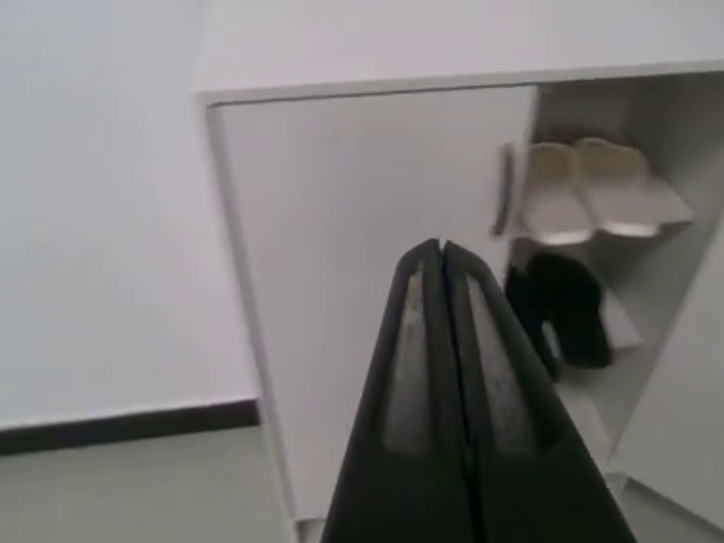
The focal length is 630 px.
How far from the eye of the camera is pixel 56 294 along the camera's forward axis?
953 mm

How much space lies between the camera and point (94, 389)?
43.18 inches

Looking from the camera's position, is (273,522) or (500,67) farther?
(273,522)

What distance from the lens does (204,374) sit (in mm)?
1109

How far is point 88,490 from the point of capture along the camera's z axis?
111.5 cm

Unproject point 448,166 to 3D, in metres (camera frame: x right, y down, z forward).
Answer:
(0.075, -0.091, 0.541)

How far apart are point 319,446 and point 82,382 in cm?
52.1

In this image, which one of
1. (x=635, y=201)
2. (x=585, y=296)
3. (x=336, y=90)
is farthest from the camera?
(x=585, y=296)

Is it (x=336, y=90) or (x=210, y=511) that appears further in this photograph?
(x=210, y=511)

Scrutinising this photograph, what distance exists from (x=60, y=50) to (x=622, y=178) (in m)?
0.673

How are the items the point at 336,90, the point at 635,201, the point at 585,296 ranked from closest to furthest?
the point at 336,90
the point at 635,201
the point at 585,296

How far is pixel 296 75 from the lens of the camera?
484 millimetres

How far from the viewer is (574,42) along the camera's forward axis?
0.539 meters

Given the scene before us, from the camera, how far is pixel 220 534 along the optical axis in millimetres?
1057

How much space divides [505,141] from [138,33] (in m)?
0.456

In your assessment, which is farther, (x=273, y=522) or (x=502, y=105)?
(x=273, y=522)

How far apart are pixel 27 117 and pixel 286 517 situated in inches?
24.45

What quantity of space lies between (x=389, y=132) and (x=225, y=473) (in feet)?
2.734

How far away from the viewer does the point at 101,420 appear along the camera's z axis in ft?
3.724

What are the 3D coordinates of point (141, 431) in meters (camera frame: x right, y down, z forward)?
(-0.408, 0.297, 1.166)

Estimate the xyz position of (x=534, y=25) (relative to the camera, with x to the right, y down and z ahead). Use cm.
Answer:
(15.7, -22.4, 56.7)

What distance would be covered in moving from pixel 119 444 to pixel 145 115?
0.674 m

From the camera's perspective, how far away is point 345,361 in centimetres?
68.3
